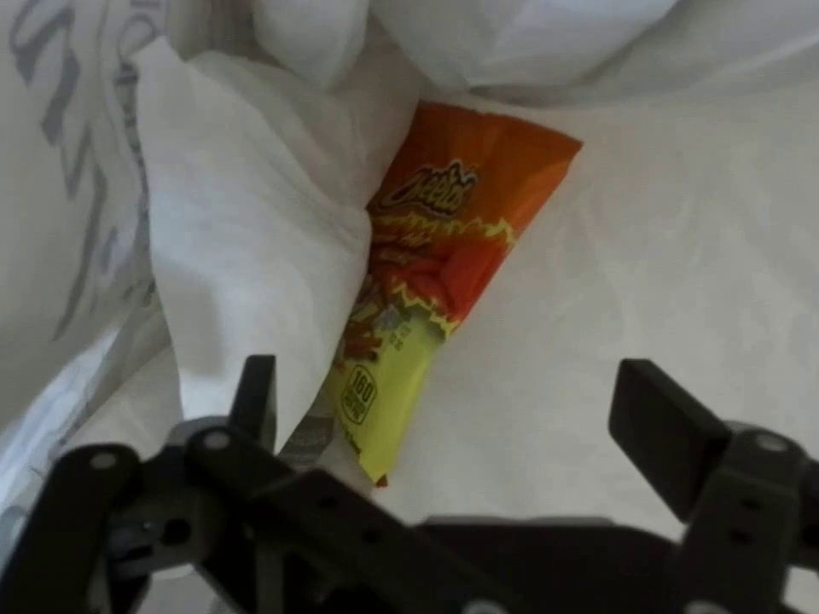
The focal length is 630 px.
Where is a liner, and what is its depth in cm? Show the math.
Position in the image: (270, 196)
Edges: (278, 66), (284, 441)
Apparent size = sqrt((284 - 278)^2 + (441 - 66)^2) = 375 px
True size ≈ 11.7 cm
Distance = focal length * true size / apparent size = 630 * 11.7 / 375 = 19.7 cm
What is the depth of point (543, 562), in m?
0.087
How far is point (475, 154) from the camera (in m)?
0.218
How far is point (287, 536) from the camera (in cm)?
8.9
